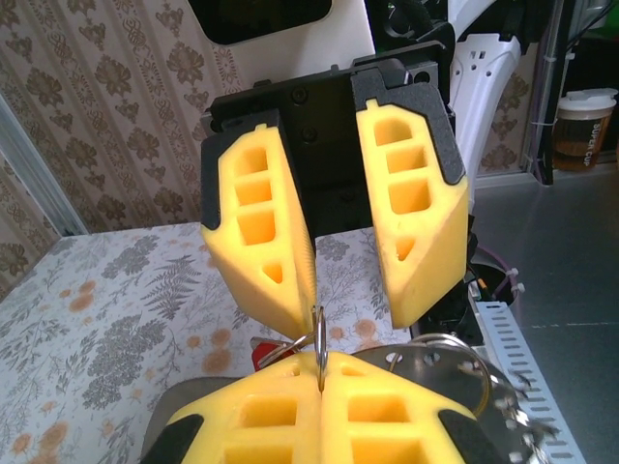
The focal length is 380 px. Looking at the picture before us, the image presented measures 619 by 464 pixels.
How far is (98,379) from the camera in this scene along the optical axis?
0.504 meters

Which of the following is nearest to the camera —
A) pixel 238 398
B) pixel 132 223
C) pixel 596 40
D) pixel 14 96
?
pixel 238 398

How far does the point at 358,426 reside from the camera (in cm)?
6.0

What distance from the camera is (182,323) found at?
56.4 centimetres

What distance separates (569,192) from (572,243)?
14.7 cm

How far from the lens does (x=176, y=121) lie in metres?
0.730

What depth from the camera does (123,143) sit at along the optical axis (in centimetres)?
76.4

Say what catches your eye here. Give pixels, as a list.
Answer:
- keyring [319,338]

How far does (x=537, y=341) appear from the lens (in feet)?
1.473

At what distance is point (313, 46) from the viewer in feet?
0.439

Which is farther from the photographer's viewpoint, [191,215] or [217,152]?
[191,215]

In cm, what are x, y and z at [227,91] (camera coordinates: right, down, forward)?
(-15.7, -26.1, 69.2)

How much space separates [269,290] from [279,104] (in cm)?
7.4

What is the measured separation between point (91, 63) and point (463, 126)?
0.650m

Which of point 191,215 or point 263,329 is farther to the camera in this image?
point 191,215

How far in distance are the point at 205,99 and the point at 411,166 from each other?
2.221ft

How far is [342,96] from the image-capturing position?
0.133 meters

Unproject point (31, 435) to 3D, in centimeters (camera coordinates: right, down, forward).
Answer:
(-34.1, 24.6, 45.2)
